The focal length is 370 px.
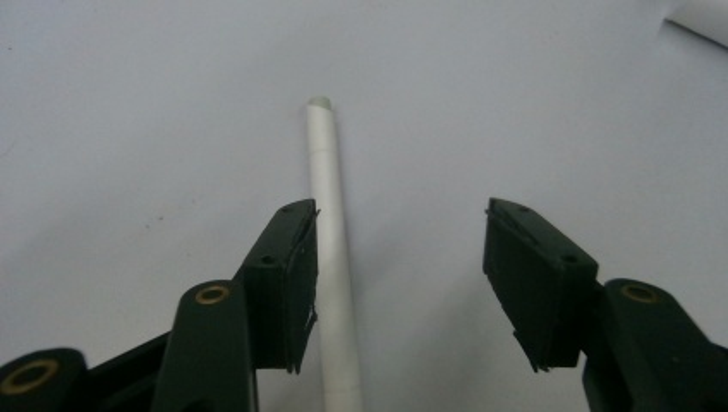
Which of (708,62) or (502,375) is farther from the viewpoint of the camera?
(708,62)

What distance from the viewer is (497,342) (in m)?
0.139

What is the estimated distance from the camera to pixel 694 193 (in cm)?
15.8

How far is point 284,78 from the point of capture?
0.181 metres

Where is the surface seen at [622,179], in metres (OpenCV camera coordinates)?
(0.112, -0.012, 0.160)

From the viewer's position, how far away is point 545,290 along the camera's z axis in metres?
0.075

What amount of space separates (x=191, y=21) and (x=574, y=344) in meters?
0.218

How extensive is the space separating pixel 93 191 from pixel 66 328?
5.7 centimetres

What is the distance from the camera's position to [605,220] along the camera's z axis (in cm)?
15.4

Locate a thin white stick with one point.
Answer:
(332,258)

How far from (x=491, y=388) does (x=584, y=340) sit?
73 mm

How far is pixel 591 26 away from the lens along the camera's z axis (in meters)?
0.190

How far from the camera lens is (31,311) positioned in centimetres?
14.5

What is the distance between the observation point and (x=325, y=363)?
12.8 centimetres

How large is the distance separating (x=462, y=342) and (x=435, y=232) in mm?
43

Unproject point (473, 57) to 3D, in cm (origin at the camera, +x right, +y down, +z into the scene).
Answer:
(5.4, -7.4, 18.5)

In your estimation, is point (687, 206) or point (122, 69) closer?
point (687, 206)

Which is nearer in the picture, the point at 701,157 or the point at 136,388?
the point at 136,388
